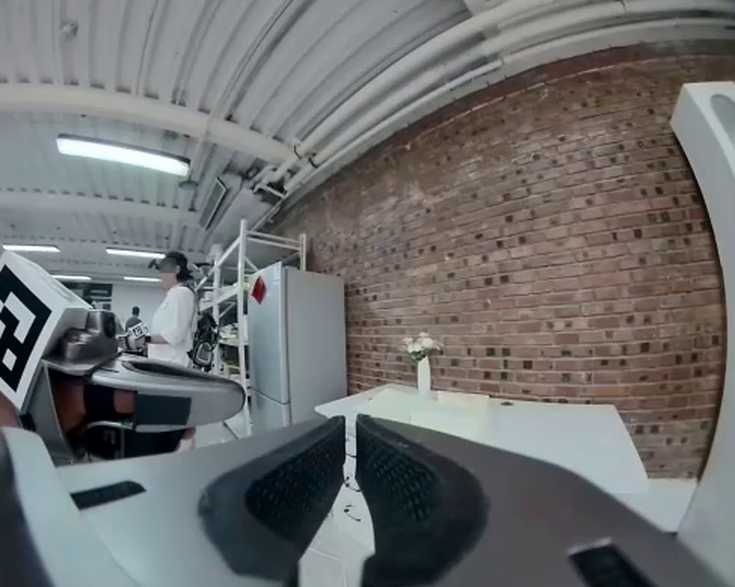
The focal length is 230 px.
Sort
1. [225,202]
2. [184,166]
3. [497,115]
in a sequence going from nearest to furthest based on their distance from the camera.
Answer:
[497,115] < [184,166] < [225,202]

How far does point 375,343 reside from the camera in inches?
59.71

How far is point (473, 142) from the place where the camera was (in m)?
1.145

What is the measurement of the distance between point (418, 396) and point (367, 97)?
1.755m

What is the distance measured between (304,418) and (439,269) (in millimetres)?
1199

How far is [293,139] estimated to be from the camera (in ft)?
5.770

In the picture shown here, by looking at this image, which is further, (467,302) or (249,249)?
(249,249)

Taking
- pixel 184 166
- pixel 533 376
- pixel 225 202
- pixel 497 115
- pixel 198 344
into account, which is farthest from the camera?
pixel 225 202

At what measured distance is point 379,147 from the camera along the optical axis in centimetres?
161.6

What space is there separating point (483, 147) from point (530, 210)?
1.530ft

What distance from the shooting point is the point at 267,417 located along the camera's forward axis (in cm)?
129.2

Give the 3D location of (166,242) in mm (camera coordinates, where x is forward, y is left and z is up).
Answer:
(3358, 3748, 1007)

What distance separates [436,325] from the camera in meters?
1.248

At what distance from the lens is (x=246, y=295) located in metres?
1.589

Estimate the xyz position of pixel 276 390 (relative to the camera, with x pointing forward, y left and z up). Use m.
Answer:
(1.222, 0.532, -0.572)

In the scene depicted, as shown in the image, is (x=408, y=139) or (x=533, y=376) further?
(x=408, y=139)

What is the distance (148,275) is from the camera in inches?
130.74

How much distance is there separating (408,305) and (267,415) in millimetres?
1153

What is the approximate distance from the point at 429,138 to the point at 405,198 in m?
0.447

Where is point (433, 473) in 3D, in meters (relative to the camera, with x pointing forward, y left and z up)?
(0.054, -0.020, -0.051)

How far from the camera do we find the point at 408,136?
144.8 cm

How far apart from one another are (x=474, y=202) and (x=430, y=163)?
16.33 inches

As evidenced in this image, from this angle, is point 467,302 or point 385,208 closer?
point 467,302
